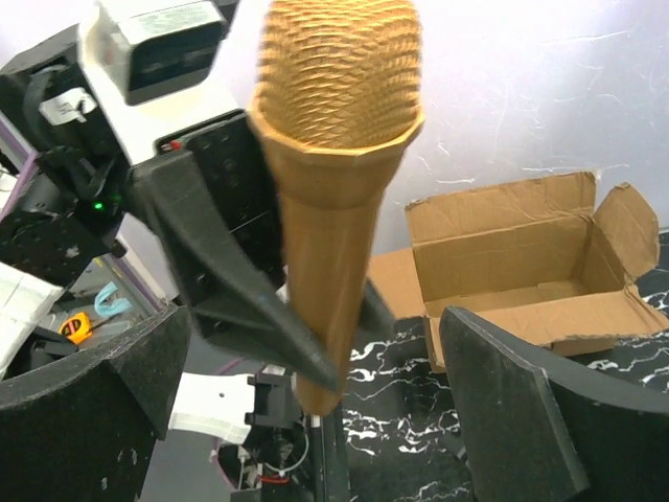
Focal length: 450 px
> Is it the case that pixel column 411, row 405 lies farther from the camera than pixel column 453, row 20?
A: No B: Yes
B: Yes
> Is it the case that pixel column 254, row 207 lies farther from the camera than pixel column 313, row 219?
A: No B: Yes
B: Yes
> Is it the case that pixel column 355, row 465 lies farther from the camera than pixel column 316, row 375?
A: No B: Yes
B: Yes
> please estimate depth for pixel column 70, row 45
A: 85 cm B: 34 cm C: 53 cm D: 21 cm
D: 21 cm
